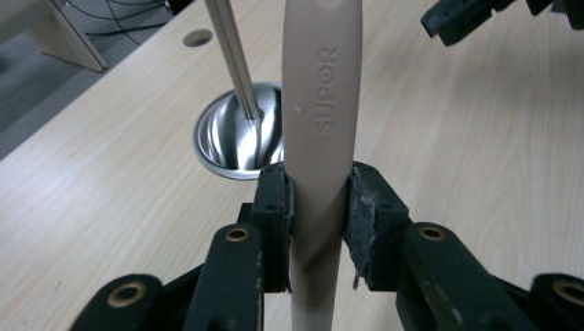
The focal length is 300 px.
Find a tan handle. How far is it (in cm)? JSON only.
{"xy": [322, 22], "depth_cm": 7.6}
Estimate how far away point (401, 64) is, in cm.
40.3
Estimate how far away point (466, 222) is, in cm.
26.6
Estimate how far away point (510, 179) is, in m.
0.287
